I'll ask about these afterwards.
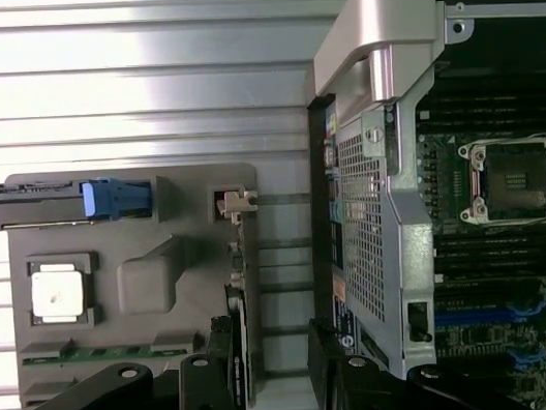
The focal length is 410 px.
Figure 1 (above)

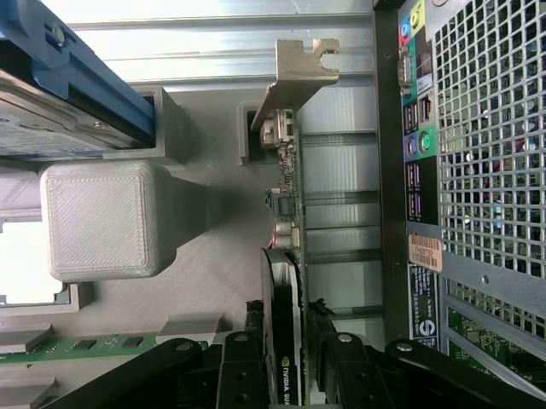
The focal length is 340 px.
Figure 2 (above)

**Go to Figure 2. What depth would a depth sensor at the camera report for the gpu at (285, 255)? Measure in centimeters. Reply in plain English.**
In camera coordinates, the gpu at (285, 255) has a depth of 15.3 cm.

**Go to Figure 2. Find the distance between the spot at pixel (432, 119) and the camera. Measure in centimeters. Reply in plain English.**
The camera sees the spot at pixel (432, 119) at a depth of 17.5 cm.

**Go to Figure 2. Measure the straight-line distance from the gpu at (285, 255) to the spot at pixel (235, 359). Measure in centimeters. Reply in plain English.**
The segment joining the gpu at (285, 255) and the spot at pixel (235, 359) has a length of 6.8 cm.

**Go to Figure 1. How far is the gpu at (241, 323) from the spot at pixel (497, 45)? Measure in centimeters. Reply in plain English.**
The actual distance between the gpu at (241, 323) and the spot at pixel (497, 45) is close to 24.8 cm.

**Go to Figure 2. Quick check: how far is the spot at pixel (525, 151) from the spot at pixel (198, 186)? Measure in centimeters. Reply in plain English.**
Taking depth into account, the spot at pixel (525, 151) and the spot at pixel (198, 186) are 15.9 cm apart.

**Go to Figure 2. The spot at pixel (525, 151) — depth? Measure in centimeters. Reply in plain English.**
Along the camera's viewing axis, the spot at pixel (525, 151) is 11.5 cm out.

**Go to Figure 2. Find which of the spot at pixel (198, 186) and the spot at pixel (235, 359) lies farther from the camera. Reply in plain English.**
Depth comparison of the spot at pixel (198, 186) and the spot at pixel (235, 359): the farther is the spot at pixel (198, 186).

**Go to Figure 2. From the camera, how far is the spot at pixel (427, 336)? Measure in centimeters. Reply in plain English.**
Relative to the camera, the spot at pixel (427, 336) sits at a depth of 21.2 cm.

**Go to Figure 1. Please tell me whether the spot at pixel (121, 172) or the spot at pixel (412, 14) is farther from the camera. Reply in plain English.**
Measured from the camera, the farther of the spot at pixel (121, 172) and the spot at pixel (412, 14) is the spot at pixel (121, 172).

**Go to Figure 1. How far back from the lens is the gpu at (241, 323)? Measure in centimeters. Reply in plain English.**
The gpu at (241, 323) lies at roughly 28.6 cm from the camera.

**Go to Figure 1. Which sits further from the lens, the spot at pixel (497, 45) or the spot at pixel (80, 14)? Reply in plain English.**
Comparing the spot at pixel (497, 45) and the spot at pixel (80, 14), the more distant object is the spot at pixel (80, 14).

